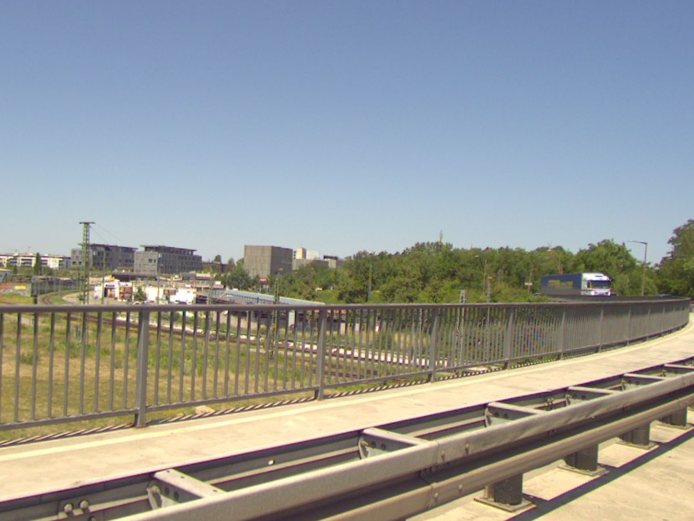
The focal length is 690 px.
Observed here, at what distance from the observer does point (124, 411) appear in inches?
1709

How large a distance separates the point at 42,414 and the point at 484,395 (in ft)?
126

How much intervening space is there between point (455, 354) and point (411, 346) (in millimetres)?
1032

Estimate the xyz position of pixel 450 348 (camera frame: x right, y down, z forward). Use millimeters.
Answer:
(1323, 1120, 9531)

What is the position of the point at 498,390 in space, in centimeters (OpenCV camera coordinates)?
(180, 153, 891)

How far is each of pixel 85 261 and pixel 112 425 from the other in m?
37.0

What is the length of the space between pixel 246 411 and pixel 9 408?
51.8ft

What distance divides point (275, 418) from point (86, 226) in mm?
37717

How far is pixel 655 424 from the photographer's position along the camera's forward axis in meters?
7.61

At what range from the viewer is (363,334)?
26.2 ft

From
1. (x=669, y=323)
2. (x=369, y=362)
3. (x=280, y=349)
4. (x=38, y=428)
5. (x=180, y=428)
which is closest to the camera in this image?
(x=280, y=349)

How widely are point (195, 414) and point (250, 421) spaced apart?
3604mm

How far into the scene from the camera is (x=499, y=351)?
1087 cm

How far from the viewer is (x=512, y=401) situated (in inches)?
322

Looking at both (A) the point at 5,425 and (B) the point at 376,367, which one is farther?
(A) the point at 5,425

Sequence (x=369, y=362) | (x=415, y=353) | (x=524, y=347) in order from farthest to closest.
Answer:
(x=524, y=347) → (x=415, y=353) → (x=369, y=362)

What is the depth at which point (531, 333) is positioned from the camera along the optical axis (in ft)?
38.7

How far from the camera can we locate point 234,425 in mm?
42070

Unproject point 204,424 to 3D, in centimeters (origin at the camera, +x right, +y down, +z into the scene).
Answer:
(-878, 982, 4185)

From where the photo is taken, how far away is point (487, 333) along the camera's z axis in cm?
1041

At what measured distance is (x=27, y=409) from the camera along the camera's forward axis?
41124mm

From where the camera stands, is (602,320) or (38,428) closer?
(602,320)

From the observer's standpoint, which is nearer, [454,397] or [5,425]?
[454,397]
